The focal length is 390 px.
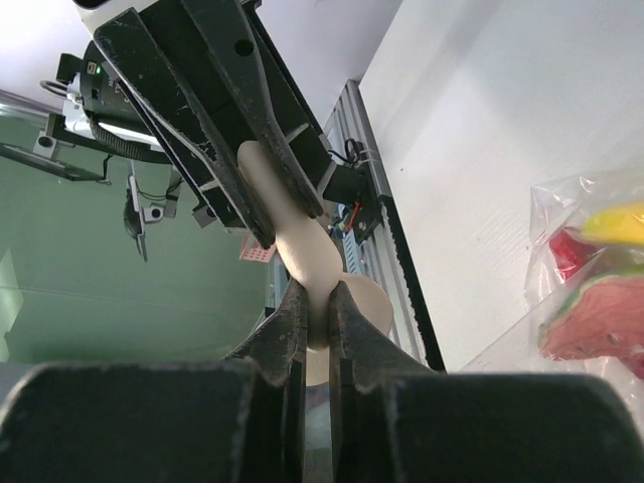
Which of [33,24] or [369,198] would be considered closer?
[369,198]

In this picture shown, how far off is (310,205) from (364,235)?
19.17 inches

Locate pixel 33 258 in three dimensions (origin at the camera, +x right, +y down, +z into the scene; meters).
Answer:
(-1.183, 0.068, 1.579)

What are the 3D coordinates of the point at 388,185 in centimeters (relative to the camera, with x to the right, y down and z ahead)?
(9.9, -8.7, 61.5)

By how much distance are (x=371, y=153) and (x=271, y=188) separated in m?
0.555

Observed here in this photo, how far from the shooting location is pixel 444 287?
432mm

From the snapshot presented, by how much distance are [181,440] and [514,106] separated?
1.434 ft

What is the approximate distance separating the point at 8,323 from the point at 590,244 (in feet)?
6.763

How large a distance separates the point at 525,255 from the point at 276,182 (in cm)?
28.3

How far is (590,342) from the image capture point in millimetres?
235

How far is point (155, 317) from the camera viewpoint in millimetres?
1874

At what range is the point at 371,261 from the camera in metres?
0.593

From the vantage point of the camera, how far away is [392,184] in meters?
0.583

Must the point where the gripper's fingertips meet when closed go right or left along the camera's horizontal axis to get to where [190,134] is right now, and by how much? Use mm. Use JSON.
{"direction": "left", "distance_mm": 49}

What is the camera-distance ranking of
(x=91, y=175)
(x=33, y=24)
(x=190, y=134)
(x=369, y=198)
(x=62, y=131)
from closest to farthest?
(x=190, y=134), (x=62, y=131), (x=369, y=198), (x=33, y=24), (x=91, y=175)

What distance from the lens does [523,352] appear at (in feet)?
0.943

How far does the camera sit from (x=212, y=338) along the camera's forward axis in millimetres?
2031

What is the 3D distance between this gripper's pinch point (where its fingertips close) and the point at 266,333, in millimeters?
58

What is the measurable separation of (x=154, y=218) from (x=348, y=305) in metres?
1.039

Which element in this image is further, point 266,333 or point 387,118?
point 387,118

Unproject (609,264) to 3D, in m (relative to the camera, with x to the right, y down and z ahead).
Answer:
(0.163, 0.013, 0.224)

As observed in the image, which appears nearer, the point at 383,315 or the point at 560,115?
the point at 383,315

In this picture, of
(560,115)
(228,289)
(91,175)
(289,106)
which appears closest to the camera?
(289,106)

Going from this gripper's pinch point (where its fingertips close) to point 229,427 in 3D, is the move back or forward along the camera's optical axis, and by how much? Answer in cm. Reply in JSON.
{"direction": "back", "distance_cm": 11.4}

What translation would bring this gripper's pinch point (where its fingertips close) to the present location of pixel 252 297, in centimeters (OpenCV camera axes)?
(-37.6, 27.3, 188.4)

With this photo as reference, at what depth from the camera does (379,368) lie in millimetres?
72

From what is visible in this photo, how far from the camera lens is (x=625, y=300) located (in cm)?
21.6
